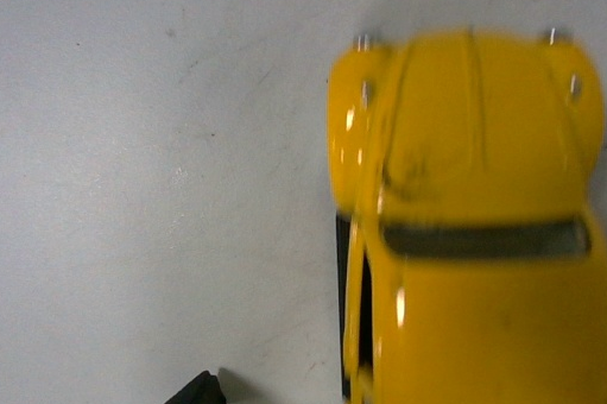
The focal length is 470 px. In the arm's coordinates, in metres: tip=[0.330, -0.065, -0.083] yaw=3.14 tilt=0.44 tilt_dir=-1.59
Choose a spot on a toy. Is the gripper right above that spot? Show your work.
Toy: pixel (478, 291)
Going straight down, the gripper lands at: (390, 379)
Offset right in the image: about 0.008 m
Offset up in the image: about 0.022 m
Image right, in the arm's axes = (cos(yaw), sin(yaw)) = (cos(3.14), sin(3.14)) = (-1.000, 0.002)
Image up, in the arm's axes = (-sin(yaw), cos(yaw)) = (-0.002, -1.000)
Move = offset right * image right + offset up * image up = 0.008 * (-1.000, 0.002) + 0.022 * (-0.002, -1.000) = (-0.008, -0.022) m
Goal = tip + move = (0.330, -0.065) + (-0.008, -0.022) = (0.322, -0.087) m
Distance to move = sqrt((-0.008)^2 + (-0.022)^2) = 0.023 m
Lined up (within 0.02 m)? 0.023 >= 0.02, so no
